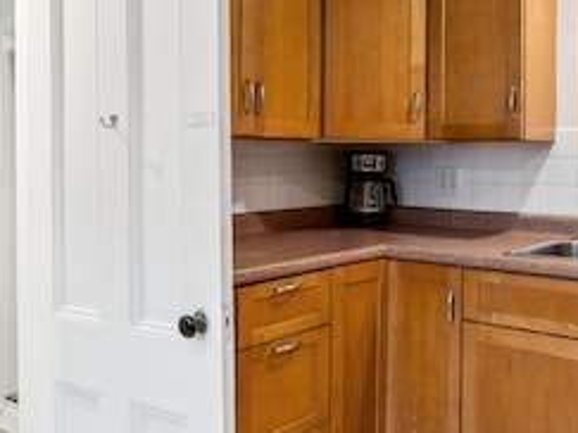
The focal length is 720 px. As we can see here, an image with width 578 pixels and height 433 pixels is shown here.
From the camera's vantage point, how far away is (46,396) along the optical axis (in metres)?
2.29

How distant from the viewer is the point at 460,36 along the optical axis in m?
2.70

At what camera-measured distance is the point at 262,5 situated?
8.21 feet

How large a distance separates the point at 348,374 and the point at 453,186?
1.08 metres

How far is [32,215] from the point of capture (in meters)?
2.24

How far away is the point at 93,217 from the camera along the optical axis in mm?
2077

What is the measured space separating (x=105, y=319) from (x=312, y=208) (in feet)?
4.41

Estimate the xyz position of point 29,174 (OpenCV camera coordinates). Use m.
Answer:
(-0.74, -0.13, 2.25)

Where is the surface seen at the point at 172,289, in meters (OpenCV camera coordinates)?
(-0.28, 0.18, 1.89)

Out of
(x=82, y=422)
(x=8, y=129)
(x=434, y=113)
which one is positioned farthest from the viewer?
(x=8, y=129)

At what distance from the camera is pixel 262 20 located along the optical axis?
251 centimetres

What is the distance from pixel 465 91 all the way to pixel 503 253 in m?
0.72

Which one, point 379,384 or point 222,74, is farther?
point 379,384

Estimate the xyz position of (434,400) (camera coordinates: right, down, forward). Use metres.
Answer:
(0.50, 0.62, 2.45)

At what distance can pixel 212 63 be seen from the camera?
5.70 ft

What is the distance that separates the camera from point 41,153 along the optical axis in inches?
86.7

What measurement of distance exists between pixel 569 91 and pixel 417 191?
0.83m

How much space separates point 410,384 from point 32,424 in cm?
119

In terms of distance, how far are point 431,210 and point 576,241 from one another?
2.34 ft

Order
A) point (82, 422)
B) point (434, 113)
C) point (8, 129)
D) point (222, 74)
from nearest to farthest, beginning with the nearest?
1. point (222, 74)
2. point (82, 422)
3. point (434, 113)
4. point (8, 129)

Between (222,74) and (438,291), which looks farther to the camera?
(438,291)

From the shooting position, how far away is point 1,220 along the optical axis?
3692 millimetres
